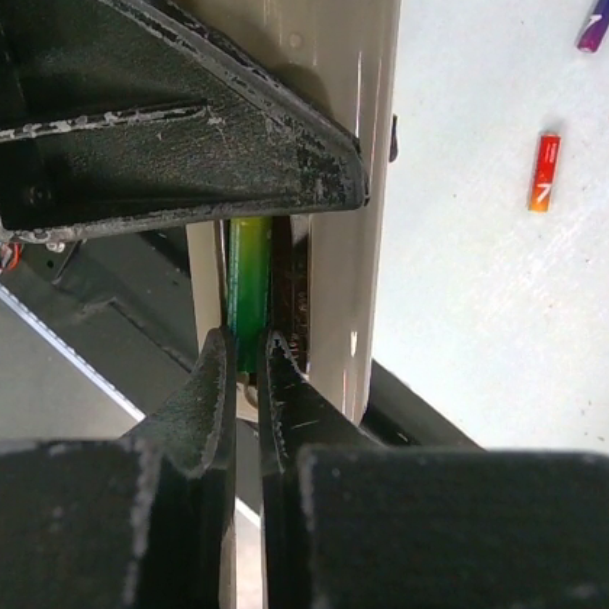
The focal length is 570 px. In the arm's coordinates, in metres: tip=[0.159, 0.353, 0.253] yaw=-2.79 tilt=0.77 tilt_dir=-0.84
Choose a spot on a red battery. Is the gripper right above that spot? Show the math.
Red battery: at (548, 147)
Spot straight below the gripper: (378, 240)
Offset right in the picture ~ 0.095 m
Offset up in the picture ~ 0.058 m
Picture right, in the arm's axes = (cos(yaw), sin(yaw)) = (cos(-2.79), sin(-2.79)) = (-0.939, -0.344)
Picture up, in the arm's axes = (-sin(yaw), cos(yaw)) = (0.344, -0.939)
Move = offset right * picture right + offset up * picture up = 0.095 * (-0.939, -0.344) + 0.058 * (0.344, -0.939) = (-0.069, -0.087) m
New position = tip + move = (0.159, 0.353) + (-0.069, -0.087) = (0.090, 0.266) m
Distance to move = sqrt((-0.069)**2 + (-0.087)**2) = 0.111 m
Lined up (within 0.02 m)? 0.111 >= 0.02, so no
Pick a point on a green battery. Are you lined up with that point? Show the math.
Green battery: at (250, 234)
Spot straight below the gripper: (378, 240)
Offset right in the picture ~ 0.005 m (measured parallel to the ground, though from here the point appears left of the landing spot)
Offset up in the picture ~ 0.030 m
Picture right, in the arm's axes = (cos(yaw), sin(yaw)) = (cos(-2.79), sin(-2.79)) = (-0.939, -0.344)
Picture up, in the arm's axes = (-sin(yaw), cos(yaw)) = (0.344, -0.939)
Move = offset right * picture right + offset up * picture up = 0.005 * (-0.939, -0.344) + 0.030 * (0.344, -0.939) = (0.006, -0.030) m
New position = tip + move = (0.159, 0.353) + (0.006, -0.030) = (0.165, 0.323) m
Distance to move = sqrt(0.006**2 + (-0.030)**2) = 0.031 m
Lined up (within 0.02 m)? 0.031 >= 0.02, so no
